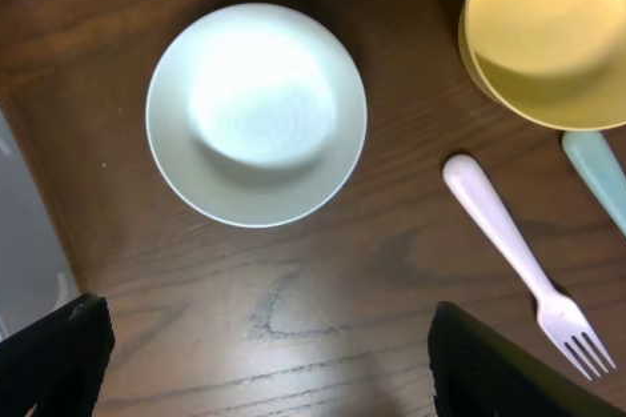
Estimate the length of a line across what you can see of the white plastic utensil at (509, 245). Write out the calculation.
Real size ~ 17.0 cm
Edges: (449, 159), (599, 374)
Size in the image = sqrt((599 - 449)**2 + (374 - 159)**2) = 262 px
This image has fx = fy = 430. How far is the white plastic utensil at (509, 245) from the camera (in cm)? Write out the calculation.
Depth = focal length * real size / size in the image = 430 * 17.0 / 262 = 27.9 cm
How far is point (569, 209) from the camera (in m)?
0.27
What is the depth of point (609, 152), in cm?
25.6
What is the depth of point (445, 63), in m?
0.27
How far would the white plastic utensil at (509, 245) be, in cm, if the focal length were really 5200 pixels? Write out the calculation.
Depth = focal length * real size / size in the image = 5200 * 17.0 / 262 = 337.4 cm
